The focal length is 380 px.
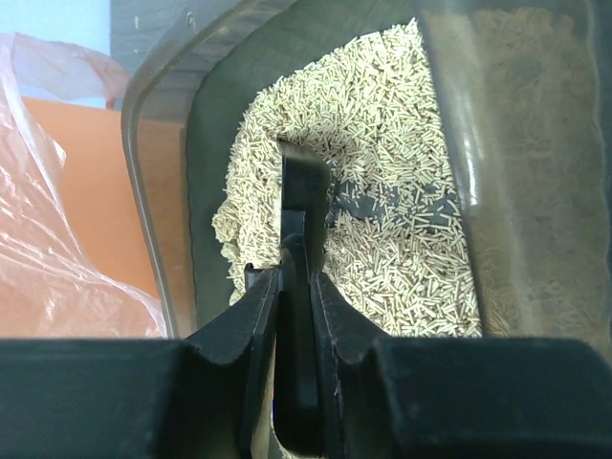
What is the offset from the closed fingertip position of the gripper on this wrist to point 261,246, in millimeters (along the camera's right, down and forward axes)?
(-27, -9, 126)

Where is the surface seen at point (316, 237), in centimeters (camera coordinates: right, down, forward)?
(0.7, 0.2, 17.8)

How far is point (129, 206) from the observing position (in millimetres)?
245

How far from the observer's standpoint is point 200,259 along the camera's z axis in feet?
0.883

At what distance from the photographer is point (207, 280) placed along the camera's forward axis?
27.3 cm

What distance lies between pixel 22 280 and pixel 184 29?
6.44 inches

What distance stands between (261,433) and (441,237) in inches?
5.19

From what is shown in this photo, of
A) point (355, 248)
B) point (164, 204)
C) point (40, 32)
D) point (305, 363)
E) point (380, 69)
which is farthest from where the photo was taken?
point (40, 32)

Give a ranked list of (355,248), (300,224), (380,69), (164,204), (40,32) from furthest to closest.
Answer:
(40,32) > (164,204) > (355,248) > (380,69) > (300,224)

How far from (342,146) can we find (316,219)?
0.183 feet

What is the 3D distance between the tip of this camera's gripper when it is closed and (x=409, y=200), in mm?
78

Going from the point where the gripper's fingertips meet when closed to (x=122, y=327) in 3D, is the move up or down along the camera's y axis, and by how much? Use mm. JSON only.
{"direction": "down", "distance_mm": 47}

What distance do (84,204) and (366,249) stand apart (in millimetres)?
168

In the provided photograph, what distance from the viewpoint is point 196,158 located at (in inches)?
10.08

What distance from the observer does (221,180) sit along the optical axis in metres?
0.273

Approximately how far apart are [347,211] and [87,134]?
17.5 cm

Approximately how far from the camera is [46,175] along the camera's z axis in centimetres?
20.3

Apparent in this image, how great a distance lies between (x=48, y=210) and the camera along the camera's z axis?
0.674 feet

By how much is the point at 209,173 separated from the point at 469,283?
18.2 cm

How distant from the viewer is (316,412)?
8.6cm

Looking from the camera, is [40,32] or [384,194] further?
[40,32]

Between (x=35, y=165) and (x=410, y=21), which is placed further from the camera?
(x=35, y=165)

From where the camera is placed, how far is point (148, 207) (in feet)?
0.754

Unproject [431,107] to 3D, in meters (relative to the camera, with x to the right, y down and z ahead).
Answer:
(0.062, -0.060, 0.176)

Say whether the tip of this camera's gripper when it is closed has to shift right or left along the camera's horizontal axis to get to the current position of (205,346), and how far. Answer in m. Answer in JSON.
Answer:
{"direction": "left", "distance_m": 0.017}

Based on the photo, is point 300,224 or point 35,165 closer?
point 300,224

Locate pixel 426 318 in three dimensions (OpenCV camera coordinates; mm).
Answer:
(63, 42, 186)
